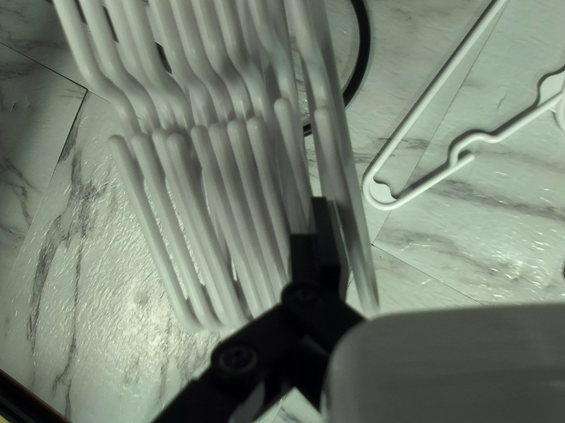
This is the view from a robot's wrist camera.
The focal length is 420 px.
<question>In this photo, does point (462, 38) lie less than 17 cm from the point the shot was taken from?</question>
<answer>nope</answer>
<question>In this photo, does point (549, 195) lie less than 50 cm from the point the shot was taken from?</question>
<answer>yep</answer>
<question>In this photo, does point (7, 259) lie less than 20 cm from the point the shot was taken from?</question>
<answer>nope</answer>
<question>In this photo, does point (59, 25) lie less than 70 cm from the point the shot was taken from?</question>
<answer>yep</answer>
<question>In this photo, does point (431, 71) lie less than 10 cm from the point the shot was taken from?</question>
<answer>nope</answer>
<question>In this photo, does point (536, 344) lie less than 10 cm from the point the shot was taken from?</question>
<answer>yep</answer>
